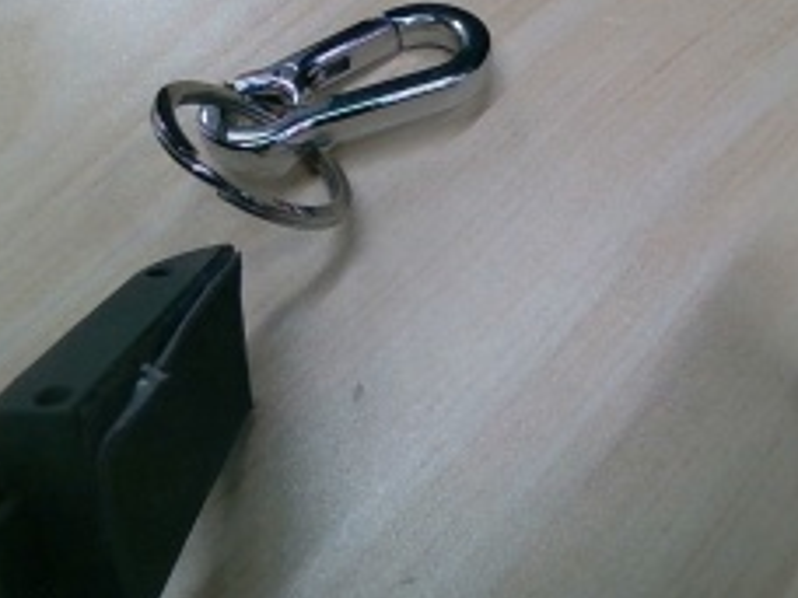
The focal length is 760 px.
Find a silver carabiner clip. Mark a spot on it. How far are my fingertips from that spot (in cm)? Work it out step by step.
Where the fingertips would meet: pixel (531, 285), depth ≈ 11.2 cm
Silver carabiner clip: pixel (274, 110), depth ≈ 12.0 cm
Ahead = object depth − fingertip depth = 12.0 − 11.2 = 0.8 cm
Right of the fingertips ≈ -4.0 cm
Down from the fingertips ≈ -2.7 cm
Total distance = √(ahead² + right² + down²) = √(0.8² + (-4.0)² + (-2.7)²) = 4.9 cm
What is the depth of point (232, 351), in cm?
8.5
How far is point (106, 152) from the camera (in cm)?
12.0
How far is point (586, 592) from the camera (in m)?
0.090
